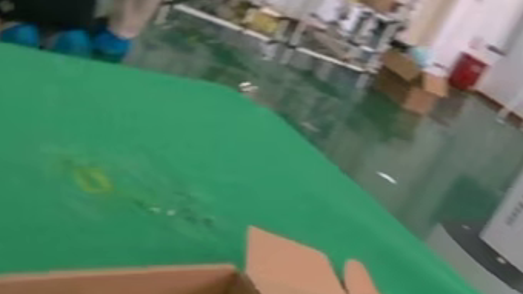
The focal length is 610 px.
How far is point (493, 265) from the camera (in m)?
2.34
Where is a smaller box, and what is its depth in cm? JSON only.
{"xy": [403, 82], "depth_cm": 553.5}
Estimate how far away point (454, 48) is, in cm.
716.4
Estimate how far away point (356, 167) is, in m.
3.59
